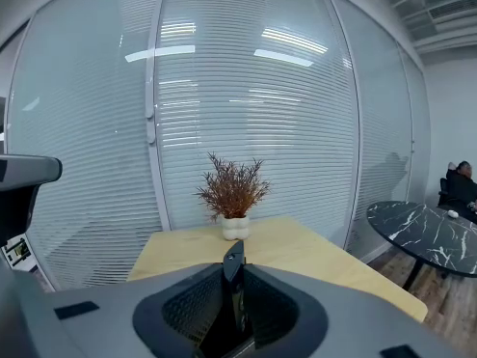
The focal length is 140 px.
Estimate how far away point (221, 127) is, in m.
0.551
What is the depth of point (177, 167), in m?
0.552
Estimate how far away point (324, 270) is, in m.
0.310
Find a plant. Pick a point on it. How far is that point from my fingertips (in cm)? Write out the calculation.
Where the fingertips would meet: at (227, 261), depth: about 10.7 cm
Plant: at (234, 187), depth: about 43.8 cm
Forward = object depth - fingertip depth = 43.8 - 10.7 = 33.1 cm
Right of the fingertips: about 0.1 cm
Down from the fingertips: about -7.0 cm
Total distance = sqrt(forward^2 + right^2 + down^2) = sqrt(33.1^2 + 0.1^2 + (-7.0)^2) = 33.8 cm
